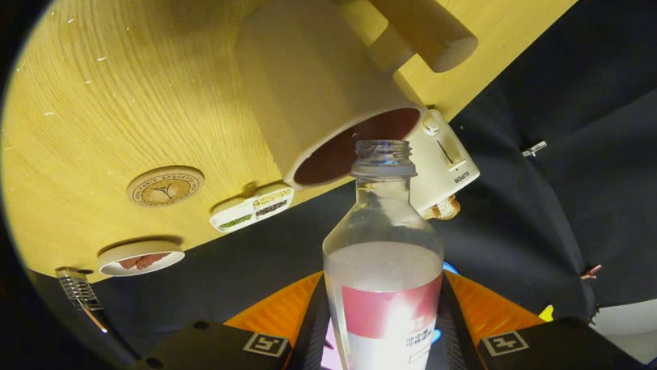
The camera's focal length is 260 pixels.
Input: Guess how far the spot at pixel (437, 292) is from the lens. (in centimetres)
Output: ~11.0 cm.
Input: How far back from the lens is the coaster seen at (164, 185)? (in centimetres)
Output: ~25.0 cm.
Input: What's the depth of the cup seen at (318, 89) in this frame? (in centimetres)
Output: ~10.1 cm.
